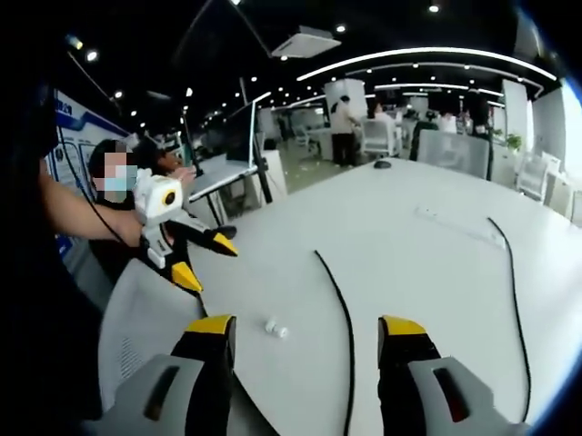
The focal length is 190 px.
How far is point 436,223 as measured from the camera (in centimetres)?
42.1

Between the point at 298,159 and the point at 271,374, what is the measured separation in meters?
4.74

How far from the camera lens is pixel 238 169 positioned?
66.1 centimetres

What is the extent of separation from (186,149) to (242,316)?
4.715 ft

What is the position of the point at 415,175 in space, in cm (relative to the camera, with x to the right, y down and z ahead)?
(53.1, -22.8, 74.7)

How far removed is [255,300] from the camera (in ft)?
1.09

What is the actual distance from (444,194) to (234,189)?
261.0 cm

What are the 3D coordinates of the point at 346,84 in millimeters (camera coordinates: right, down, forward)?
(1277, -3791, 4011)

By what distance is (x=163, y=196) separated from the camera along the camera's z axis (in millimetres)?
223

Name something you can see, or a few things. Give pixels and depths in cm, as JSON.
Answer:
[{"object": "table", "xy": [405, 263], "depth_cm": 33.7}]

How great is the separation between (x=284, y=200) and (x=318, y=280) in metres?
0.44

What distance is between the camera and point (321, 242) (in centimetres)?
45.3

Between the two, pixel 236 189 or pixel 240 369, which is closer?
pixel 240 369

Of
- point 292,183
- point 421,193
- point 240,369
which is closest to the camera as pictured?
point 240,369

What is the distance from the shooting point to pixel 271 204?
0.71 metres

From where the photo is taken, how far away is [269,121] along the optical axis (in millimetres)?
4718

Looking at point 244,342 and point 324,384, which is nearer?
point 324,384

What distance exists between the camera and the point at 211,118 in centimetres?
390.8
